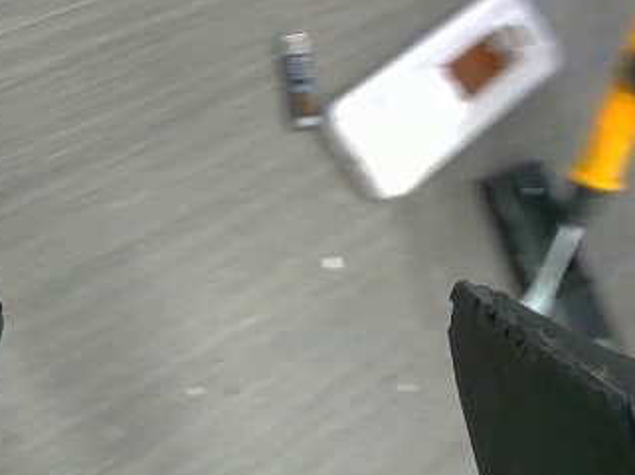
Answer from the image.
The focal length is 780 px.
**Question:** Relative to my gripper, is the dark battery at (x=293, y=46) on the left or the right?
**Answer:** Right.

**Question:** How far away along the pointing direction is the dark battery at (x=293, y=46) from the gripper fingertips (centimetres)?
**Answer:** 19.2 cm.

